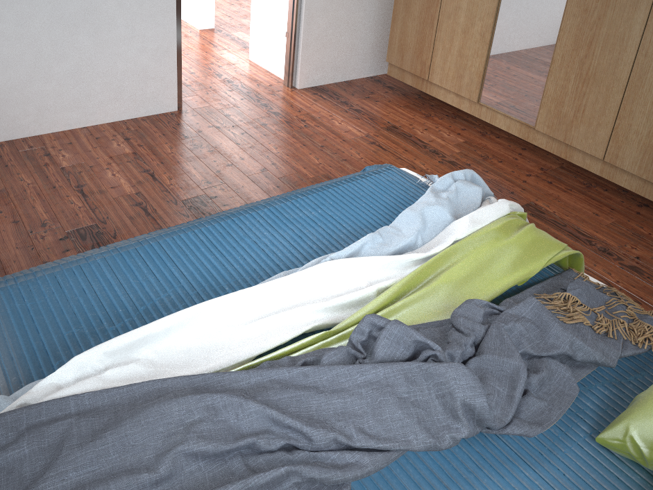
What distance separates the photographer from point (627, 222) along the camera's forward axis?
124 inches

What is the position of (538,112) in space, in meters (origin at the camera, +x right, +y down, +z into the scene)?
(1.24, -0.76, 3.45)

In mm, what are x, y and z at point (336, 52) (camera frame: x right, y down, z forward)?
(72, -1420, 4335)

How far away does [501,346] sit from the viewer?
1.69 meters

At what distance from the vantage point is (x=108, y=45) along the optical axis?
3.31m

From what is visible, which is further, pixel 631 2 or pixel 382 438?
pixel 631 2

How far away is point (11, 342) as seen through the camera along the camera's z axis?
174cm

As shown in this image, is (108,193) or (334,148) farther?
(334,148)

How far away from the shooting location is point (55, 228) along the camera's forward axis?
2.68 metres

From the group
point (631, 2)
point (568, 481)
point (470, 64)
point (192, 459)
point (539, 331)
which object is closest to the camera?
point (192, 459)

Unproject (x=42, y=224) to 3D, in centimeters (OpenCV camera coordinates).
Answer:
(-125, -9, 269)

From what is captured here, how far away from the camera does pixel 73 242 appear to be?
261 cm

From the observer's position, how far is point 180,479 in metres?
1.34

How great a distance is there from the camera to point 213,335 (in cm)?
177

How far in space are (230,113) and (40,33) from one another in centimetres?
121

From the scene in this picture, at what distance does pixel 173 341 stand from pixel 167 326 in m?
0.05

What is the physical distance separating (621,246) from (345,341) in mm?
1834

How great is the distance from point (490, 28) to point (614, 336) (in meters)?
2.25

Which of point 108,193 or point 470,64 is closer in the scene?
point 108,193

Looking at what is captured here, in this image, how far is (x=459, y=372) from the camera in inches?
58.3

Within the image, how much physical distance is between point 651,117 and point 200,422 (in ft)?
8.63

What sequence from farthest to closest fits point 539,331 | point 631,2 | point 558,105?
point 558,105 > point 631,2 > point 539,331

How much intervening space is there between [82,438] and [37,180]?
1.99m
